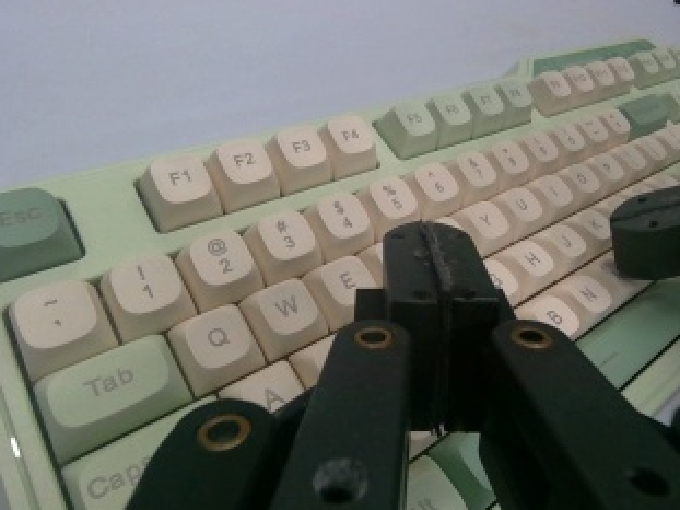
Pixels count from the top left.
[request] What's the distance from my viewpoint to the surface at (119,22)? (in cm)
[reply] About 23.4 cm.
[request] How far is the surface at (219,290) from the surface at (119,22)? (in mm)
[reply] About 181 mm.
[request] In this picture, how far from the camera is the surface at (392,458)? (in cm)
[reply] About 5.1 cm.
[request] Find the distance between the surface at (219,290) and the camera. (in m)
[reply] About 0.121 m.
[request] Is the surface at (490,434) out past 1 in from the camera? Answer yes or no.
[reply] Yes.
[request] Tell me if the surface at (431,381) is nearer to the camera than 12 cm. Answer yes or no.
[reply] Yes.
